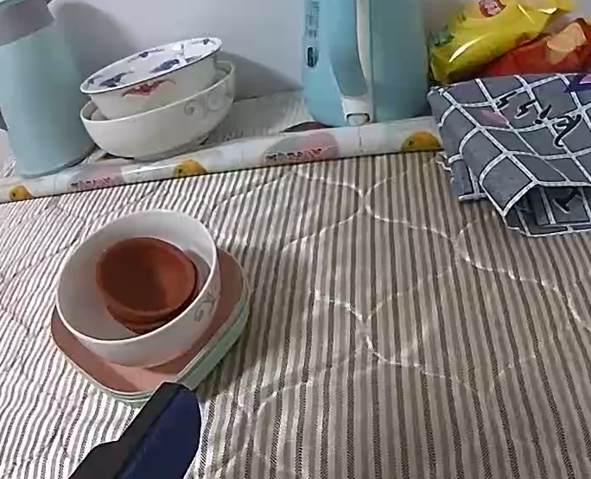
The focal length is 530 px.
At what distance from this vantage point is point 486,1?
565 mm

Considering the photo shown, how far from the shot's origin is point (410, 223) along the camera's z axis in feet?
1.480

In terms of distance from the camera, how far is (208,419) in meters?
0.342

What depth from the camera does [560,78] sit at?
0.453m

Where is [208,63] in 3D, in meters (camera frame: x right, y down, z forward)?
(-0.104, -0.197, 0.577)

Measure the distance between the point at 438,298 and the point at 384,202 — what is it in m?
0.129

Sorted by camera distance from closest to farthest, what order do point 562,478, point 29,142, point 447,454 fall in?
point 562,478
point 447,454
point 29,142

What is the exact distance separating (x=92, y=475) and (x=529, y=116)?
0.478m

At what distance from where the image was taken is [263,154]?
21.49 inches

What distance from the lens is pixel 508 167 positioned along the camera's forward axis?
39.3 cm

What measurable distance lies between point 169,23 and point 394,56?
12.85 inches

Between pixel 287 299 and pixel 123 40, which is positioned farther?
pixel 123 40

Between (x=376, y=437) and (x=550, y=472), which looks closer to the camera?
(x=550, y=472)

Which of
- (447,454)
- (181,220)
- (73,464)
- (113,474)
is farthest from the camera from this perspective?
(181,220)

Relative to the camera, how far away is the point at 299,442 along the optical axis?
314 mm

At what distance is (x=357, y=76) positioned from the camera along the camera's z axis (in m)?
0.490

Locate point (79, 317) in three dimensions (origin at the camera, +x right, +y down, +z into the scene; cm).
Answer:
(-15.3, 5.3, 34.9)

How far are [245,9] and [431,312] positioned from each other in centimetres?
47.8

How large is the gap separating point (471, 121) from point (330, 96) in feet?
0.548

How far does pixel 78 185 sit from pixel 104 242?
0.244 m

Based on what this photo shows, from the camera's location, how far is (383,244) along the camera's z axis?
0.436 metres

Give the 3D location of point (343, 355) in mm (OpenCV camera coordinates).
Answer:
(32, 80, 360)

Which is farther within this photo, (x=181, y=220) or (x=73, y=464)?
(x=181, y=220)
